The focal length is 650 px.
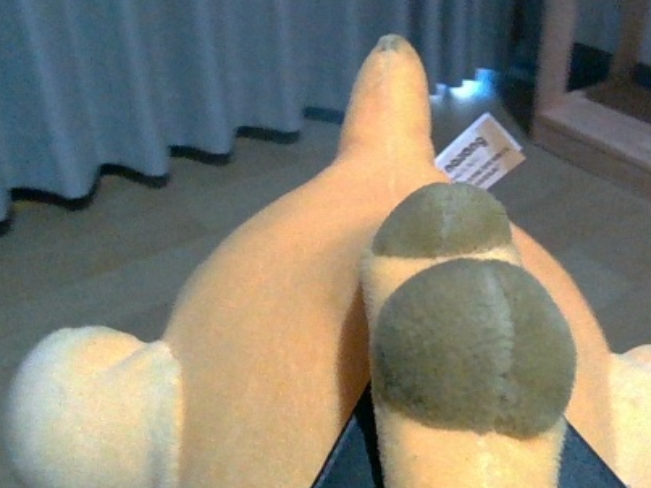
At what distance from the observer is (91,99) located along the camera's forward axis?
112.1 centimetres

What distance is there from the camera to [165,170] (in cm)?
119.9

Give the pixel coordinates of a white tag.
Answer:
(483, 154)

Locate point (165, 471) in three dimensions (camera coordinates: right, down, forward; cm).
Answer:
(-3.2, 4.6, 13.6)

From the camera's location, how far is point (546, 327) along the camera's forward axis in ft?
0.221

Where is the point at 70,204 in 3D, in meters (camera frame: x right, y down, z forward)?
(-0.441, -0.071, 1.155)

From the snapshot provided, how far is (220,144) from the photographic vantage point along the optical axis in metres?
1.214

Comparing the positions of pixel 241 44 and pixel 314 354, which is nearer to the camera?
pixel 314 354

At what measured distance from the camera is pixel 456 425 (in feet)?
0.215

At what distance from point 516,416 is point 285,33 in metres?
1.164

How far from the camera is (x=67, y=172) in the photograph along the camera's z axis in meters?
1.119

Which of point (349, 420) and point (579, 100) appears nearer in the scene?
point (349, 420)

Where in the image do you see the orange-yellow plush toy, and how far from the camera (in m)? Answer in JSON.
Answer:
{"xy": [288, 338], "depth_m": 0.128}

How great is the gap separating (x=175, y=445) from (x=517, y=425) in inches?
3.52

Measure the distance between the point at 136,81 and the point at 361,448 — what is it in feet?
3.663

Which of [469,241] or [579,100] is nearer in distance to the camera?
[469,241]

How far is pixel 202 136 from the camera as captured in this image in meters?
1.220

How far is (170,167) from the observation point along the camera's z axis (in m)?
1.239

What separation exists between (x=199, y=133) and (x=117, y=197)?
189 millimetres
